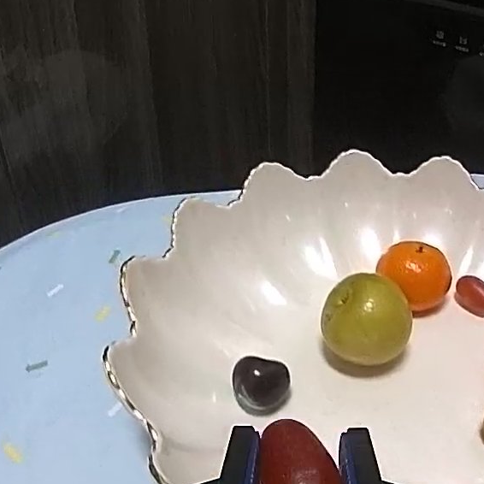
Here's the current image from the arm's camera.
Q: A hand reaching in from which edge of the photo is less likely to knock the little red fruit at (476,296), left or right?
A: Left.
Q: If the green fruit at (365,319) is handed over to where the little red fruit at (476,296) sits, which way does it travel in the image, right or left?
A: Right.
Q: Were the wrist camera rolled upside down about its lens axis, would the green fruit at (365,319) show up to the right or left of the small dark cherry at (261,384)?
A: Left.
